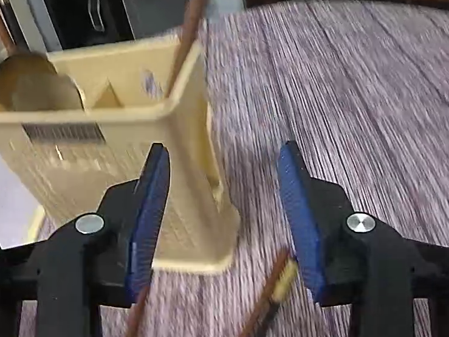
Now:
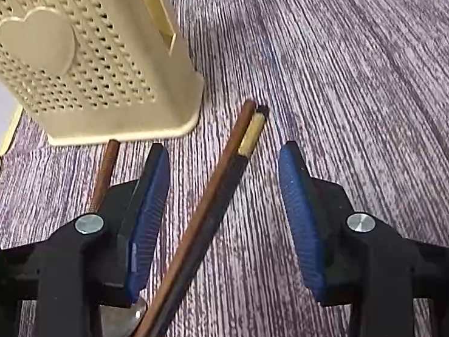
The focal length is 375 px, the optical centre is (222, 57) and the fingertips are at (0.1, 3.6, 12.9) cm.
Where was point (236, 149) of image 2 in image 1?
[270, 294]
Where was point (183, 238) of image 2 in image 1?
out of view
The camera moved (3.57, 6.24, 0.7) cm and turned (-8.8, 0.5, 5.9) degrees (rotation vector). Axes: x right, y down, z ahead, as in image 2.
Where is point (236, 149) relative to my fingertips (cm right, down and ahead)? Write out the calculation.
Same point in image 1: (270, 294)
Lens distortion: too large to triangulate
Estimated depth ~ 22.3 cm
Right of the camera = (x - centre x) * depth / focal length = (236 - 222) * 22.3 / 375 = 0.8 cm
Down from the camera = (y - centre y) * depth / focal length = (149 - 57) * 22.3 / 375 = 5.5 cm
From the fingertips = (right, down, depth) - fingertips = (0.8, 5.5, 22.3) - (0.1, 3.6, 12.9) = (0.7, 1.9, 9.4) cm
If I closed now, would that point be between the fingertips? no
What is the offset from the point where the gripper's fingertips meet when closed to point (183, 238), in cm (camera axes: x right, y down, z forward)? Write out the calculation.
Same point in image 1: out of view, so can't triangulate
Estimated depth ~ 18.2 cm
Right of the camera ~ -2.1 cm
Down from the camera ~ 9.7 cm
From the fingertips = (right, down, depth) - fingertips = (-2.1, 9.7, 18.2) - (0.1, 3.6, 12.9) = (-2.2, 6.1, 5.3) cm
If I closed now, would that point be between the fingertips? no
